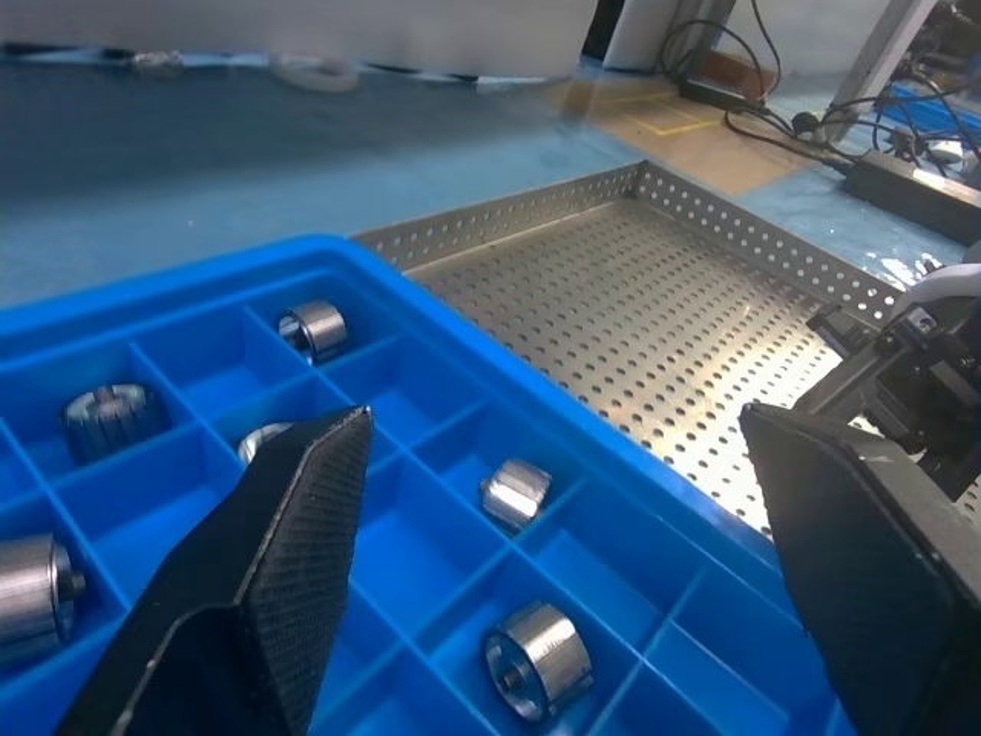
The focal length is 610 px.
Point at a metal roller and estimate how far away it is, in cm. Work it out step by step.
Position in the image: (540, 666)
Endpoints: (506, 619), (569, 703)
Span in pixels = √((569 - 506)² + (703 - 619)²) = 105 px
True span ≈ 3.1 cm
Depth = focal length × true span / span in pixels = 610 × 3.1 / 105 = 18.0 cm
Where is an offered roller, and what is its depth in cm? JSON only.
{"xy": [120, 414], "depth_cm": 21.9}
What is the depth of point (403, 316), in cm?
28.1
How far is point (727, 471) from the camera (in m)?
0.33
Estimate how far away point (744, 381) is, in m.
0.40
